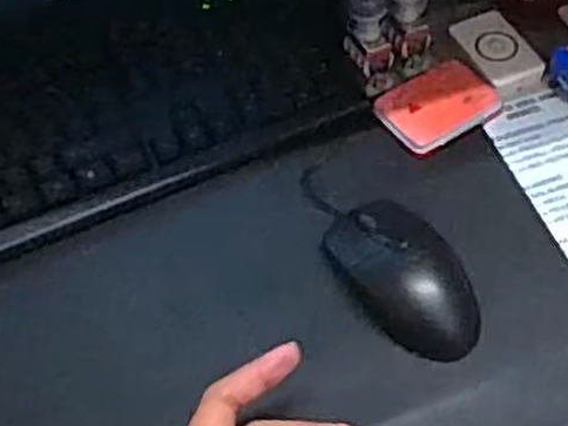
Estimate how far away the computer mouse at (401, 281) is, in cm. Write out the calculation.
Edges: (346, 210), (468, 356)
Physical size ~ 11.3 cm
Apparent size = sqrt((468 - 346)**2 + (356 - 210)**2) = 190 px
Focal length ~ 870 px
Distance = focal length * physical size / apparent size = 870 * 11.3 / 190 = 51.7 cm
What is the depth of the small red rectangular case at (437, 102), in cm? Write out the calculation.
Edges: (390, 135), (487, 82)
Physical size ~ 7.9 cm
Apparent size = sqrt((487 - 390)**2 + (135 - 82)**2) = 111 px
Distance = focal length * physical size / apparent size = 870 * 7.9 / 111 = 61.9 cm
